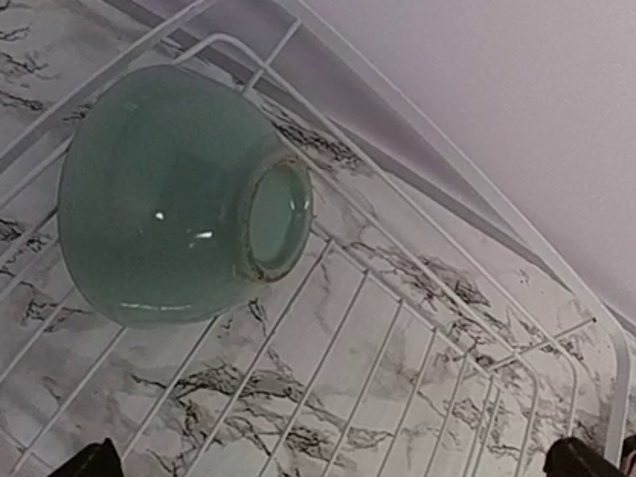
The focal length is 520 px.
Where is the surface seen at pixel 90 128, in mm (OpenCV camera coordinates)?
(-84, -40, 174)

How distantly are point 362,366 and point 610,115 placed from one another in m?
0.252

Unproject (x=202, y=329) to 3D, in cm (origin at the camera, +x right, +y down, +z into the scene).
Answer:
(-6.1, 4.9, 26.6)

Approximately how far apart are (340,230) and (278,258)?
137 millimetres

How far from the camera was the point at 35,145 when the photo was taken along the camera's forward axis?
0.819 ft

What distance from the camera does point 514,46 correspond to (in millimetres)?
305

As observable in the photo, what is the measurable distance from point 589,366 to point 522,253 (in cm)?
13.6

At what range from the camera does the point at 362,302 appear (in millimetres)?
329

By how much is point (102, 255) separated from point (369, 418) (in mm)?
195

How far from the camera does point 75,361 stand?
0.734 feet

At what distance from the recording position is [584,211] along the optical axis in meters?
0.416

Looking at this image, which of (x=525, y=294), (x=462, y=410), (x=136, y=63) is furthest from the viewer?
(x=525, y=294)

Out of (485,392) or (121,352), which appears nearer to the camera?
(121,352)

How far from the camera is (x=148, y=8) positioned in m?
0.330

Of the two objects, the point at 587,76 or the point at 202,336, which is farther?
the point at 587,76

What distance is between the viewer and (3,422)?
194 millimetres

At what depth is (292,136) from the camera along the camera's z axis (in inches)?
13.88

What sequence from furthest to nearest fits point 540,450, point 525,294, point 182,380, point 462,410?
point 525,294 → point 540,450 → point 462,410 → point 182,380

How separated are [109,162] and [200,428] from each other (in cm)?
14.3

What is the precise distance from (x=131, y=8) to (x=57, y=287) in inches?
8.18

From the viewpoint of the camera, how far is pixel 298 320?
0.299 meters

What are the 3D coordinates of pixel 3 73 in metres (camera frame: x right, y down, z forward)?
(-0.184, -0.093, 0.251)

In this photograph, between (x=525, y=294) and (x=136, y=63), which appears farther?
(x=525, y=294)
